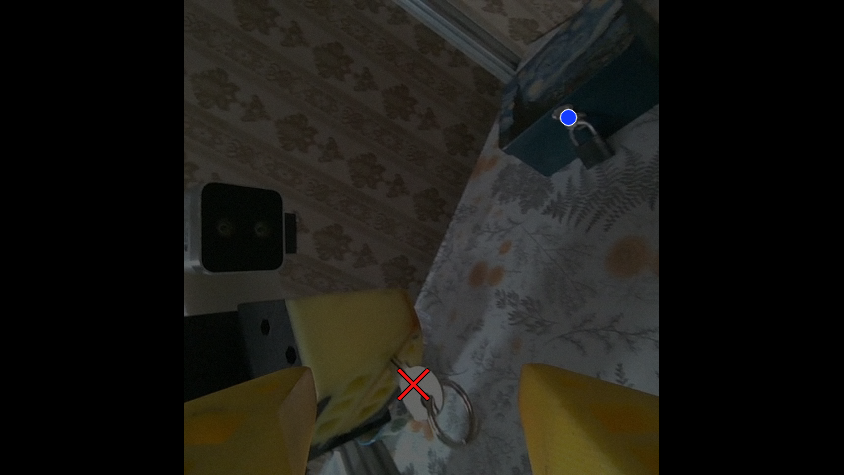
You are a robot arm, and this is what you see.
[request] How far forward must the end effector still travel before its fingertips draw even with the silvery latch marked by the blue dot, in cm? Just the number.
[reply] 34.3
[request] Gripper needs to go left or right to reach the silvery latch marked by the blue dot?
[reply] right
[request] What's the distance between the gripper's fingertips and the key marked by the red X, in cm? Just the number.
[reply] 3.2
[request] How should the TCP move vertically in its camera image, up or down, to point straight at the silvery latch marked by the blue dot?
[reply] up
